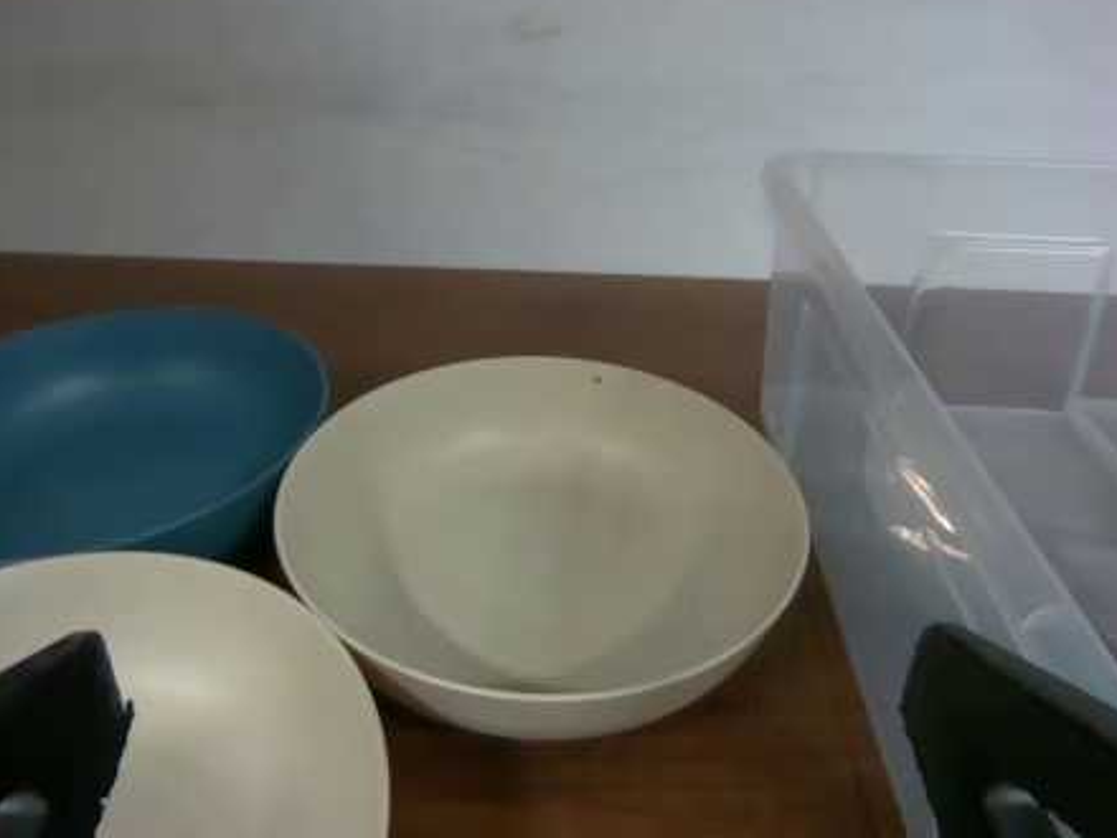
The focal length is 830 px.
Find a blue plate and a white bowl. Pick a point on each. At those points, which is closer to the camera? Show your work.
Blue plate: at (100, 435), depth ≈ 42.6 cm
White bowl: at (539, 516), depth ≈ 37.4 cm
Compare the depths: 37.4 < 42.6
Closer: white bowl
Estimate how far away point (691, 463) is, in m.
0.369
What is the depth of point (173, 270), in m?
0.624
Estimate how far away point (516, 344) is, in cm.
52.6
